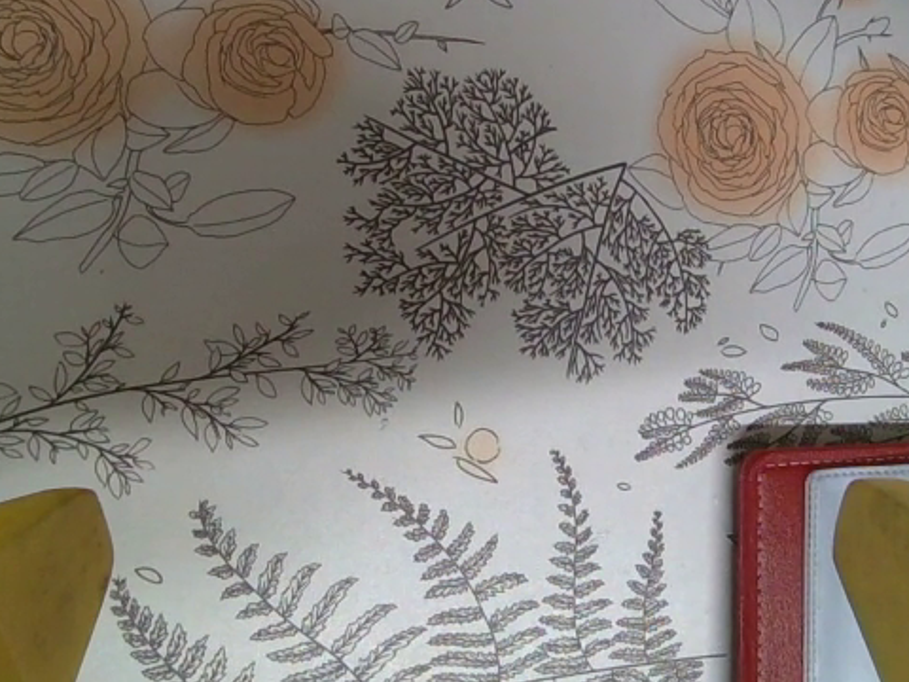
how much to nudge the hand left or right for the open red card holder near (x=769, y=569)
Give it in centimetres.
6.6 centimetres to the right
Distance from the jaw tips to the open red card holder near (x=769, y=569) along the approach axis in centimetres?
approx. 4.5 centimetres
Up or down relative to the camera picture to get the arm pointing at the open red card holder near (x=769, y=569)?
down
